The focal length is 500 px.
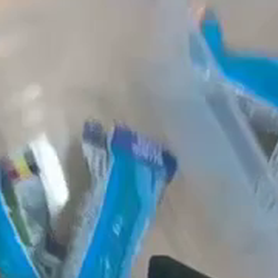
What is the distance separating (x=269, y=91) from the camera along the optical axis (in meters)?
0.23

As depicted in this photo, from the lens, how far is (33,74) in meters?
0.23

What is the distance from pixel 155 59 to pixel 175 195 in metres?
0.06

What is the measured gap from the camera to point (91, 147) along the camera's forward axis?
0.680 ft

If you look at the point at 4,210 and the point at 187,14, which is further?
the point at 187,14

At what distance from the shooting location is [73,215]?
0.20m

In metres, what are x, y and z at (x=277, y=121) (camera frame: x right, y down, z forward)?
(0.056, -0.007, 0.234)

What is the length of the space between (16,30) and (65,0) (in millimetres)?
28

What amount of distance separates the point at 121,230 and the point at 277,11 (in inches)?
5.48

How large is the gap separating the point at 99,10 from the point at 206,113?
72 millimetres

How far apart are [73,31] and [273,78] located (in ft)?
0.29

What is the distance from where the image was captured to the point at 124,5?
0.819 feet

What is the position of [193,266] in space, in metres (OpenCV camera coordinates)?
(0.024, 0.058, 0.237)

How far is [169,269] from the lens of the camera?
101mm

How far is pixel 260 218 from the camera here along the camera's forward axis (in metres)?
0.21

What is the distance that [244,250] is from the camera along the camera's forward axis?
9.11 inches

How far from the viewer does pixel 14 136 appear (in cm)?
22.5

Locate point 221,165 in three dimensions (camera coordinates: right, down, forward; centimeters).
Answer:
(3.2, 1.2, 22.1)

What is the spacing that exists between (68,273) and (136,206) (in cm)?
4.0
